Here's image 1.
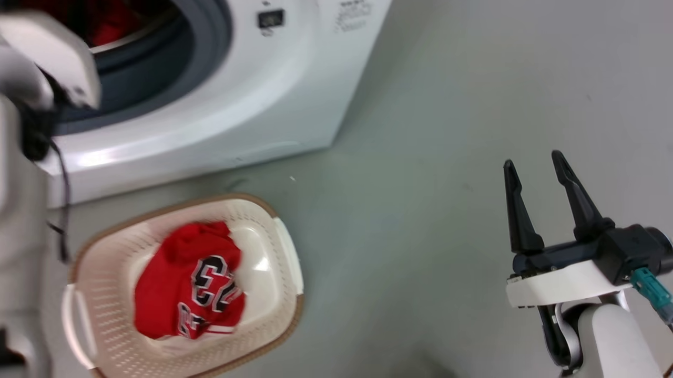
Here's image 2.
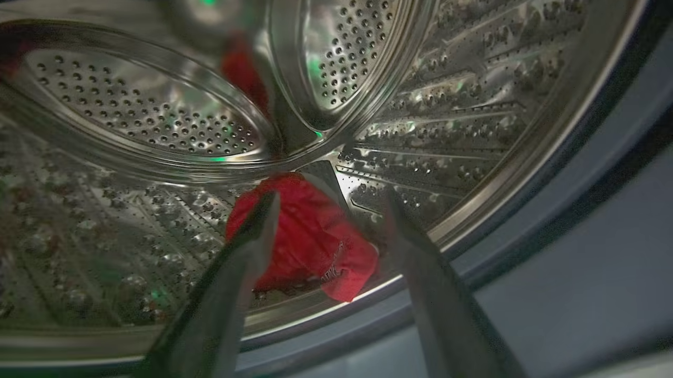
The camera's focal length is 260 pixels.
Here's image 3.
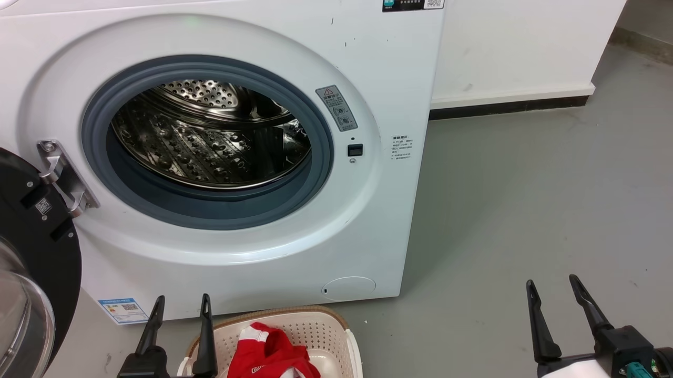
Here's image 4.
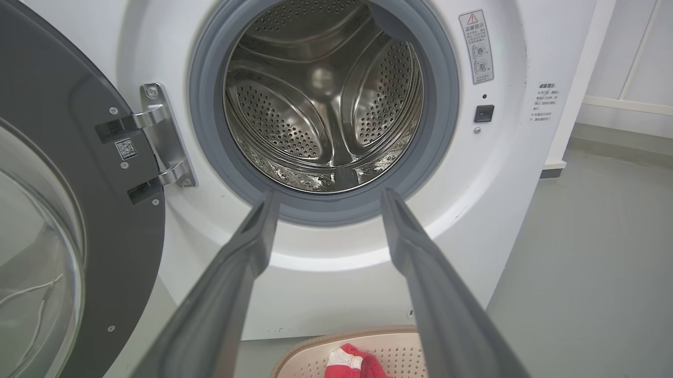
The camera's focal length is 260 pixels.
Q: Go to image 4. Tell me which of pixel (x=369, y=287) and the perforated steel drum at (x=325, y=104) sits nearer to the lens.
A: pixel (x=369, y=287)
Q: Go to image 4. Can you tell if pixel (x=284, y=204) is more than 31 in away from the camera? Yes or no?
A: no
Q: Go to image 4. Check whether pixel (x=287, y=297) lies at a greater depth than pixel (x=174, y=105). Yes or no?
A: yes
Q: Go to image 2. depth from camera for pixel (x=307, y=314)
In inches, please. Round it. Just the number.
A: 8
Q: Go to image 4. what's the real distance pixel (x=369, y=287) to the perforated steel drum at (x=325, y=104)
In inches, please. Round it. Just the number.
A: 19
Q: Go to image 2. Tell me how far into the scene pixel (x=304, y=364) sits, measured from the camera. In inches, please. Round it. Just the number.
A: 7
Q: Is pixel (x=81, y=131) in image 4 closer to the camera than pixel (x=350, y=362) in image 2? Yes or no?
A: no
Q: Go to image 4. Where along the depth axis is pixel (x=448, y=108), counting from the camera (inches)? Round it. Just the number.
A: 13
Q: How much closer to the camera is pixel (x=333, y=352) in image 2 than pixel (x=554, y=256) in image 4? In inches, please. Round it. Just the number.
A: 21
